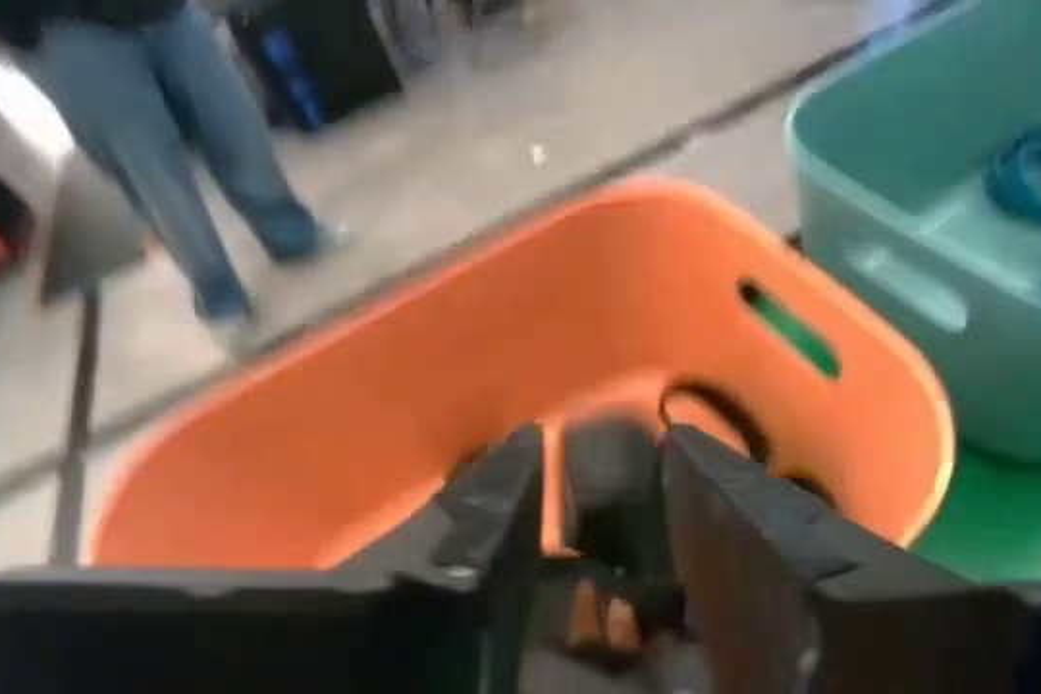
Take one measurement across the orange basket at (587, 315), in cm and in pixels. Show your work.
True size ≈ 25.7 cm
Edges: (227, 385), (920, 357)
Size in pixels = √((920 - 227)² + (385 - 357)²) = 694 px
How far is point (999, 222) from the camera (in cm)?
35.2
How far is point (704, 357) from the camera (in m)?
0.304
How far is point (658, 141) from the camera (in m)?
2.065
